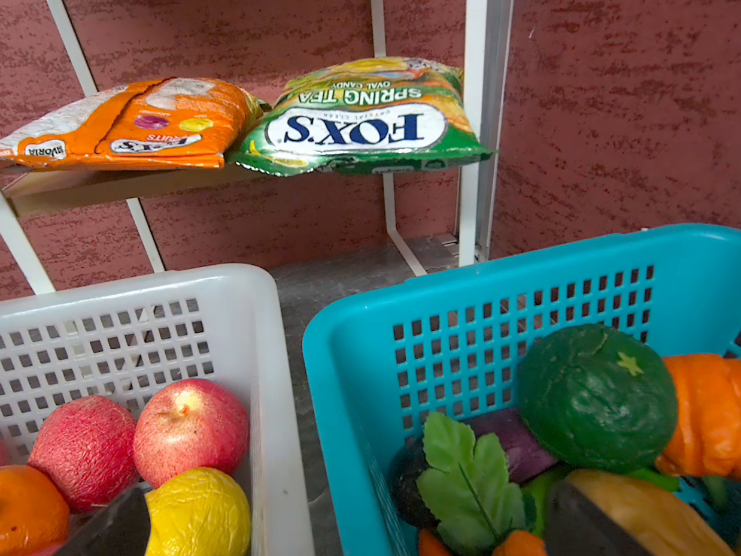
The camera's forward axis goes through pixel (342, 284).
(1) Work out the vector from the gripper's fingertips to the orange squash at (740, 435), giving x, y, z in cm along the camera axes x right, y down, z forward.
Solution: (18.2, 1.5, 8.8)
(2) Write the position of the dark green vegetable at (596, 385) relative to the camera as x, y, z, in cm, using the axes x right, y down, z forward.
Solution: (11.5, 4.4, 18.1)
